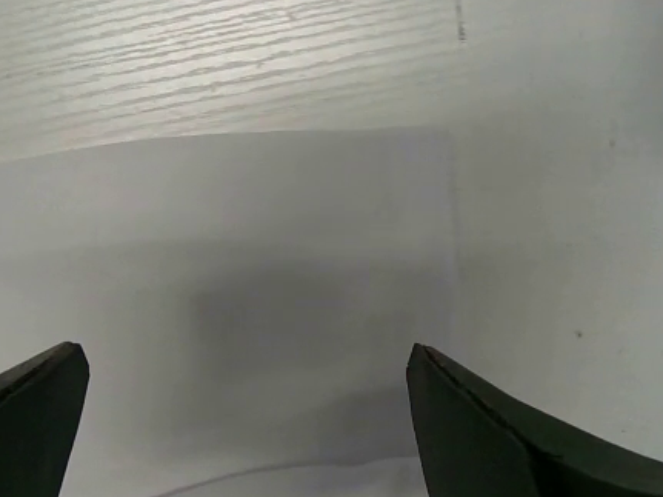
<question>How far must I push the gripper forward so the fingertips line up with the flat cloth @ <240, 254>?</question>
<answer>2.4 inches from the fingertips.</answer>
<question>How far left or right should I steer the arm to line up with the flat cloth @ <240, 254>?</question>
<answer>Roughly 0.2 inches left.</answer>
